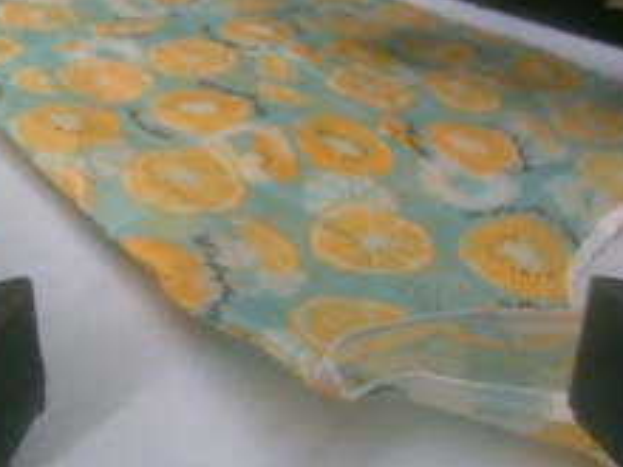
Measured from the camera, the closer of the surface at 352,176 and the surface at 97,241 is the surface at 97,241.
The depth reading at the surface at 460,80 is 39.4 cm.
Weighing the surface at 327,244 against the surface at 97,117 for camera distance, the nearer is the surface at 327,244.
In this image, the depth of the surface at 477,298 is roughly 23.2 cm.
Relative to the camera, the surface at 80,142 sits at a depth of 26.6 cm.
